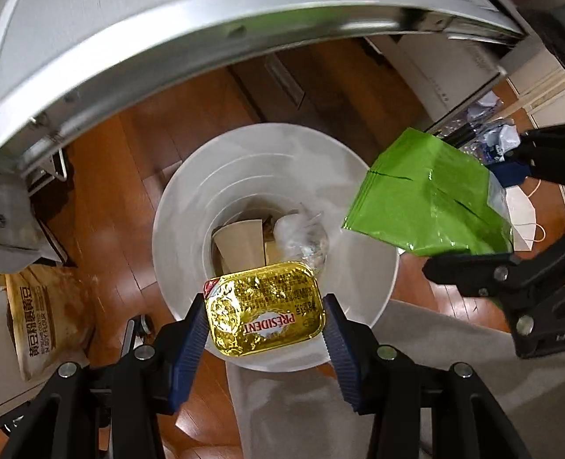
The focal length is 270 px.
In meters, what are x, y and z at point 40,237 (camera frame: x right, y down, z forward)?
(-0.668, 0.015, 0.525)

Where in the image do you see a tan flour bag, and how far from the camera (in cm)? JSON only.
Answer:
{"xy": [42, 325], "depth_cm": 39.1}

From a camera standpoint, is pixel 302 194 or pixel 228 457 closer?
pixel 302 194

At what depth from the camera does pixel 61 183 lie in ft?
2.200

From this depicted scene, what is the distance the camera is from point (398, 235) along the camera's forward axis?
0.392ft

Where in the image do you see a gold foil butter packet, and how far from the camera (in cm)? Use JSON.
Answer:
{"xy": [265, 308], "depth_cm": 10.6}

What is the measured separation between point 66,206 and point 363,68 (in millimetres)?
1170

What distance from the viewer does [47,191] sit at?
2.138 ft

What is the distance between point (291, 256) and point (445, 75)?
0.338 metres

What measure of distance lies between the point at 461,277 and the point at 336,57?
103.0 cm

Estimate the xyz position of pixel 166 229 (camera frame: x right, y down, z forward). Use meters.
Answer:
(-0.123, 0.000, 0.269)

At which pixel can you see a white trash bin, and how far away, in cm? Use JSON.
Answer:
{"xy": [178, 214], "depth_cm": 28.9}

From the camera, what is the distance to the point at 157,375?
0.209 ft

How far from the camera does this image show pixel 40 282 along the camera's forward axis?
0.426m

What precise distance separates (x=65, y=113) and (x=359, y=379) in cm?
12.0

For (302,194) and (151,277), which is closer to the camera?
(302,194)

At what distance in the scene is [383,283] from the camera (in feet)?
0.995

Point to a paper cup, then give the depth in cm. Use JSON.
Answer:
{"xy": [240, 243], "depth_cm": 43.9}

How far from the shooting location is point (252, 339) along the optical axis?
0.101 metres

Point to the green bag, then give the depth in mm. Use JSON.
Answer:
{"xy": [424, 201], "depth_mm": 119}

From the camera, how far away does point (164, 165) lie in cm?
75.7

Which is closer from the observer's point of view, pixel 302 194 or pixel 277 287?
pixel 277 287
